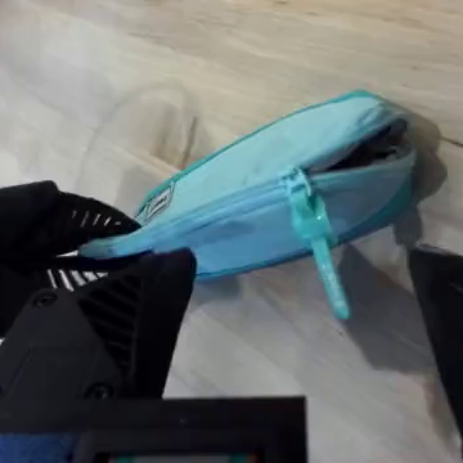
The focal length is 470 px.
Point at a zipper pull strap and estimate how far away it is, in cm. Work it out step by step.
Pixel: (309, 211)
Opposite edges: (296, 170), (339, 318)
Span in the image = sqrt((339 - 296)^2 + (318 - 170)^2) = 154 px
Physical span: about 7.0 cm
Depth = focal length * physical span / span in the image = 470 * 7.0 / 154 = 21.4 cm
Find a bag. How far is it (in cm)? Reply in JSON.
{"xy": [302, 185], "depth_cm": 21.0}
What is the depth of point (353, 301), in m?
0.300
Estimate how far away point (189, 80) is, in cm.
39.2
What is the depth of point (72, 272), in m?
0.309
